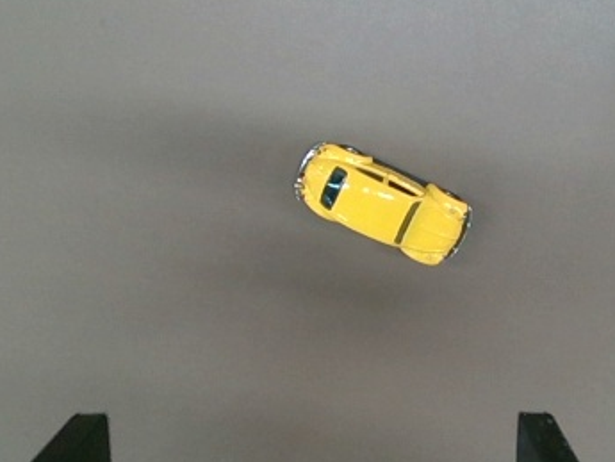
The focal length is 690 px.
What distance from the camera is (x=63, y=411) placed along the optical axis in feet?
1.67

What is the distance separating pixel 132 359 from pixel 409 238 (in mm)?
213

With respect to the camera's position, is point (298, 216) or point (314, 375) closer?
point (298, 216)

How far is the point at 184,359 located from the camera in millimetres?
489

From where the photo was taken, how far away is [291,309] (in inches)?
18.54

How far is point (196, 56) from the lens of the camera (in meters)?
0.43

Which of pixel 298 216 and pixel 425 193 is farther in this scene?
pixel 298 216

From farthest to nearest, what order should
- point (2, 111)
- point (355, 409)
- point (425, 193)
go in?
point (355, 409) > point (2, 111) > point (425, 193)

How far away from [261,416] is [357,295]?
0.11 metres

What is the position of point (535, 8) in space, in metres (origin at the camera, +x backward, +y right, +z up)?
(-0.396, 0.137, 0.134)

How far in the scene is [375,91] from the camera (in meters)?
0.42

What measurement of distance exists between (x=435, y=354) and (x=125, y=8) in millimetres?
300

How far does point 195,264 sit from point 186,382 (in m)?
0.09

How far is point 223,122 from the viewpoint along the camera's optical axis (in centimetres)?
43.8

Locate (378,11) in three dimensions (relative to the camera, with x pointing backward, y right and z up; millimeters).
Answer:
(-407, 43, 133)

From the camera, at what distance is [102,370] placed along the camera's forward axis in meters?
0.50

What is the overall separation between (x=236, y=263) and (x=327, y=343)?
82 mm

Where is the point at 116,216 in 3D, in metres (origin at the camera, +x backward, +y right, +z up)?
(-0.464, -0.124, 0.010)

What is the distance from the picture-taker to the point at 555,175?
425 millimetres

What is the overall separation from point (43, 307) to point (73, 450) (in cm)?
37.3

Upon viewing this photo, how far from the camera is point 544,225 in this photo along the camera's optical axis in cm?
43.5

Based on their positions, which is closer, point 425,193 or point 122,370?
point 425,193

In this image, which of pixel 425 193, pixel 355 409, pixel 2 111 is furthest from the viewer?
pixel 355 409
